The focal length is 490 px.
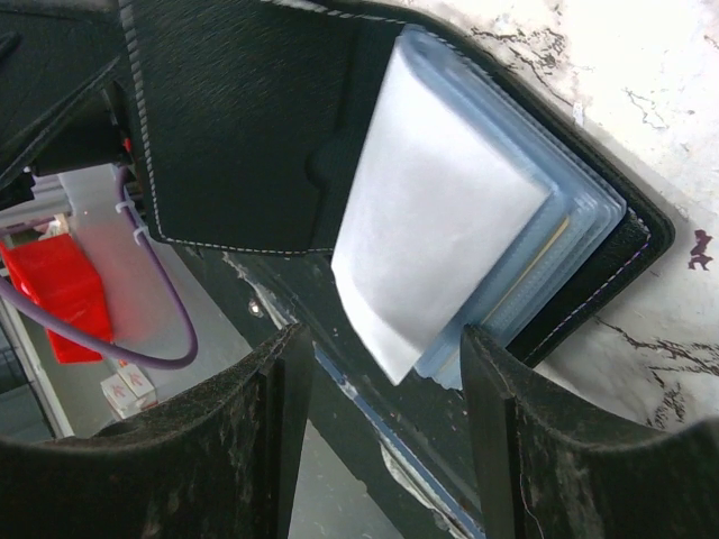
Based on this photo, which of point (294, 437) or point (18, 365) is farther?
point (18, 365)

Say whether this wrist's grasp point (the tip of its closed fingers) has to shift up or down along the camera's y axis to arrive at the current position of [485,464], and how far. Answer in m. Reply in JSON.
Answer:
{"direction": "down", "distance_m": 0.022}

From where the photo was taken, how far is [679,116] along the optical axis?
9.4cm

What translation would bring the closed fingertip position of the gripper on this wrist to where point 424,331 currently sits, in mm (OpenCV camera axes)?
(11, -1, -3)

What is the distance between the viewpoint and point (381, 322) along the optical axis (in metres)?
0.159

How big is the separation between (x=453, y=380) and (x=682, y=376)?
68mm

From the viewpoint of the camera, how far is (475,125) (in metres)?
0.109

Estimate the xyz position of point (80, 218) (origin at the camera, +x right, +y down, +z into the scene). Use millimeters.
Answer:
(-352, -65, 647)

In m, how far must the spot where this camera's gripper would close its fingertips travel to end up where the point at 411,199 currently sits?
0.043

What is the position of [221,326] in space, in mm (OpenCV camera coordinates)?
(-99, 41, 363)

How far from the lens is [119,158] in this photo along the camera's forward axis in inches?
14.08

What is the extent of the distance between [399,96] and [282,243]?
0.083 m

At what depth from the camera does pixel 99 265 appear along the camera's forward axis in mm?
667

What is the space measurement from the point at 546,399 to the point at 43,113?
0.173 metres

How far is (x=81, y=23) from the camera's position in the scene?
15.2 cm

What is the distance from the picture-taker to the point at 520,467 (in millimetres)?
71

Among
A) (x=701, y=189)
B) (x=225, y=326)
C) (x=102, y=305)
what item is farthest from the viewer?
(x=102, y=305)

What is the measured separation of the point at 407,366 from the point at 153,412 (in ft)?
0.283

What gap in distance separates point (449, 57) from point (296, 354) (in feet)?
0.276

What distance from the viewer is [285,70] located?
13.3cm

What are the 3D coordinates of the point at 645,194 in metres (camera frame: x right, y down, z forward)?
(0.065, -0.017, 0.104)

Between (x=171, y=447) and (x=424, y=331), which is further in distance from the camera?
(x=424, y=331)

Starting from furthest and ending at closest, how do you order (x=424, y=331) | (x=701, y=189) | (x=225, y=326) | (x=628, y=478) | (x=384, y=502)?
(x=225, y=326)
(x=384, y=502)
(x=424, y=331)
(x=701, y=189)
(x=628, y=478)

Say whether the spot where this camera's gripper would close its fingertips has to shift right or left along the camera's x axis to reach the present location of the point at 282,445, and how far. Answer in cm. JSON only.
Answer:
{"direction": "left", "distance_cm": 2.6}

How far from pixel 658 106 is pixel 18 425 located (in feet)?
7.922

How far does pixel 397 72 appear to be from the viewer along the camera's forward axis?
0.121m

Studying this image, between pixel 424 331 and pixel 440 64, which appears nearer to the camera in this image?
pixel 440 64
